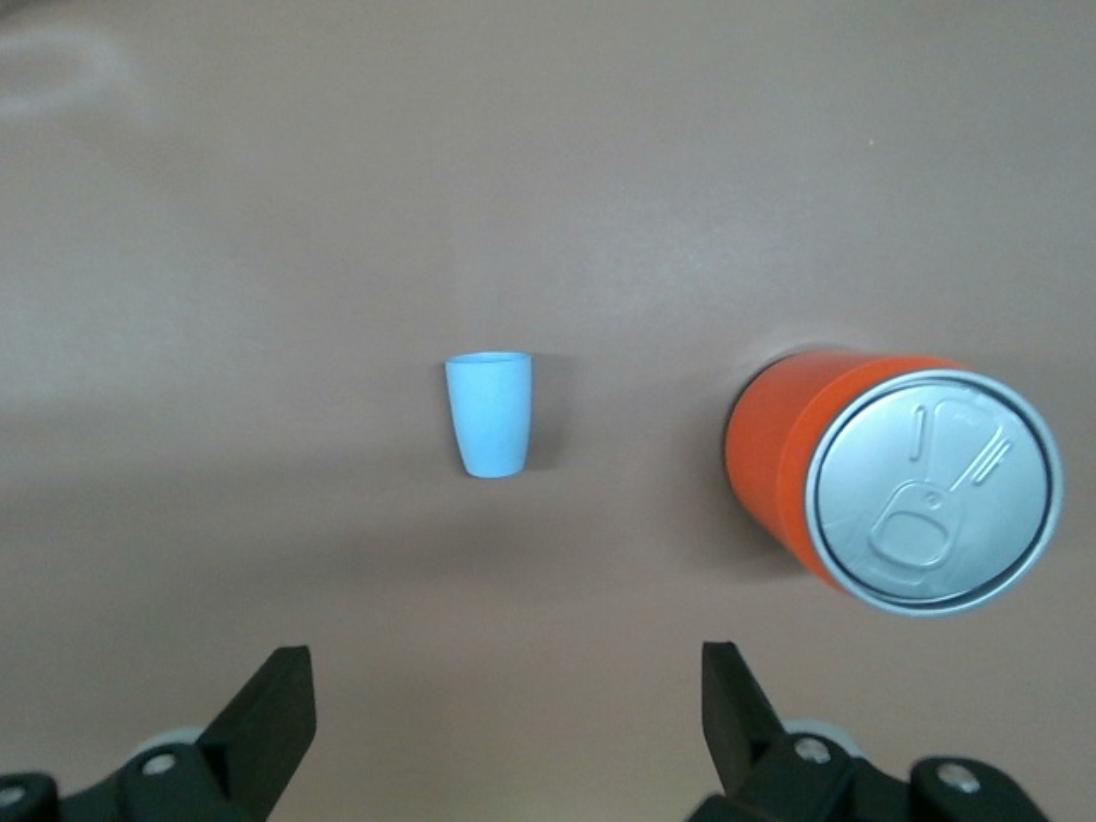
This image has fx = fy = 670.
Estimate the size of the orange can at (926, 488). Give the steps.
Physical size ~ 24.7 cm
Opposite edges: (737, 402), (1047, 543)
Apparent size = sqrt((1047 - 737)**2 + (543 - 402)**2) = 341 px
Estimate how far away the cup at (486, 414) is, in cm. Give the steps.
Physical size ~ 6.9 cm
Opposite edges: (452, 414), (530, 414)
Apparent size = 530 - 452 = 78 px
Distance = focal length * physical size / apparent size = 670 * 6.9 / 78 = 59.3 cm
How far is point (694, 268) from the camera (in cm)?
60.9
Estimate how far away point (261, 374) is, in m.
0.64
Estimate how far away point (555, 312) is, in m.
0.62
